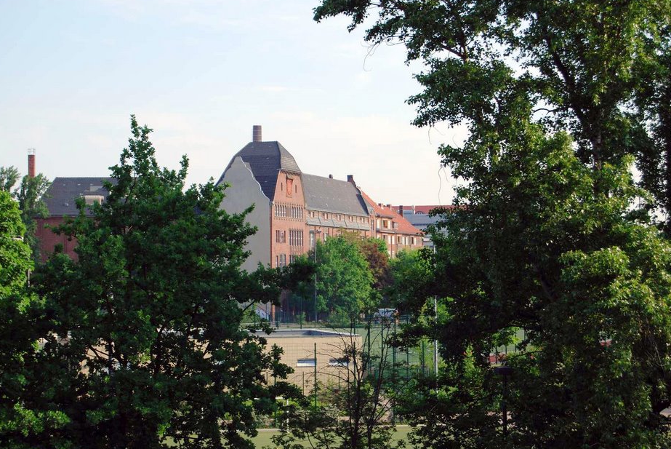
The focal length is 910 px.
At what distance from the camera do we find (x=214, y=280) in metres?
20.9

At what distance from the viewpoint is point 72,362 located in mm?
19992

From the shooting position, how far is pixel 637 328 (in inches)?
705

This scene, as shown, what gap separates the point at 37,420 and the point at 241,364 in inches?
173

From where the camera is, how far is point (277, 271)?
2209cm

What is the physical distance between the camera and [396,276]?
1380 inches

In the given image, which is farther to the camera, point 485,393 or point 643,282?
point 485,393

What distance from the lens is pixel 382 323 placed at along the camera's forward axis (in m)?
22.7

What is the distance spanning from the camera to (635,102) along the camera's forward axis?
22635 mm

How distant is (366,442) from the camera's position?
2110 centimetres

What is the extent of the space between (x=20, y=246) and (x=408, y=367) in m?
15.1

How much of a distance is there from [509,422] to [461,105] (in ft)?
24.7

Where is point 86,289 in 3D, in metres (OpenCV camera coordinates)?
(-5.22, 1.35, 19.01)

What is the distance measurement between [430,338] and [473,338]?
141cm

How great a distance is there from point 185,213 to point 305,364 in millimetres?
27149

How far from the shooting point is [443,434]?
2327 cm

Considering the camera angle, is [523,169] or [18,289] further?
[18,289]

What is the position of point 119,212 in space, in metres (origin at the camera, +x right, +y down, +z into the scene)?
(-5.06, -0.29, 21.28)

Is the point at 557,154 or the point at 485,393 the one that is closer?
the point at 557,154

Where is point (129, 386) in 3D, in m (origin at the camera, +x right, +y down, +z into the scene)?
(-4.29, 3.37, 18.92)

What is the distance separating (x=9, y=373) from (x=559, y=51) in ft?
47.7
